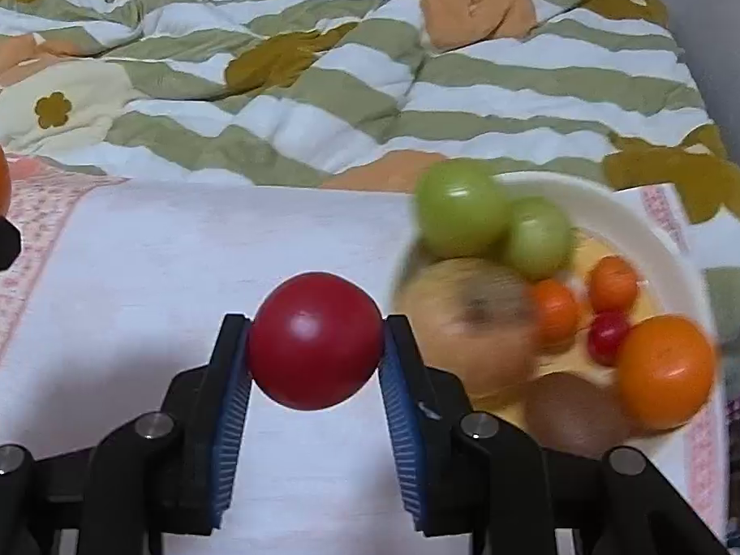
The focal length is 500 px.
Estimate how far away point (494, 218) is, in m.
0.244
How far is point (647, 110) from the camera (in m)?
0.608
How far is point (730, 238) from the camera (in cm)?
37.0
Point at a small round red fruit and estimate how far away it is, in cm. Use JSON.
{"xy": [316, 333], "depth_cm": 10.5}
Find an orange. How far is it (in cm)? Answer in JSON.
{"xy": [668, 358], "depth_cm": 18.5}
